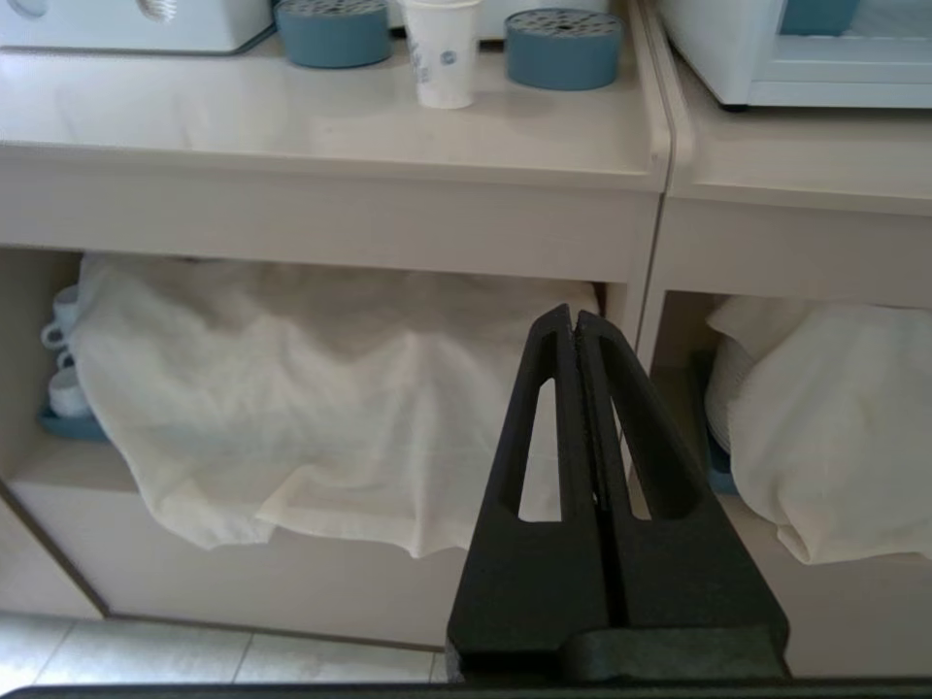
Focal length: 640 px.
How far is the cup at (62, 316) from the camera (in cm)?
96.0
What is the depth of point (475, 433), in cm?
80.1
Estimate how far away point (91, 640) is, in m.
1.094
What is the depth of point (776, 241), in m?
0.509
